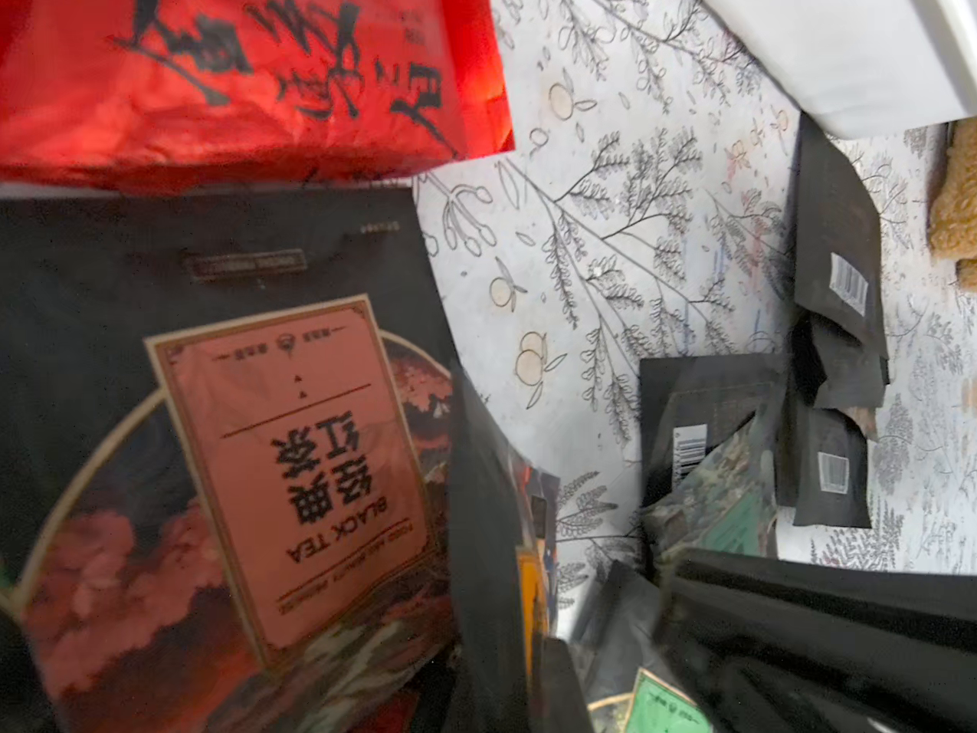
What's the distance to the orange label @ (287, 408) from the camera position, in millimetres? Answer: 86 millimetres
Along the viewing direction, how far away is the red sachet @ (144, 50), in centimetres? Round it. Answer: 6 centimetres
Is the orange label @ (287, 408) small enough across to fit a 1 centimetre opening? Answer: nope
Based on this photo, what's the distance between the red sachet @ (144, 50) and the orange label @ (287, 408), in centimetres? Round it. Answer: 5 centimetres
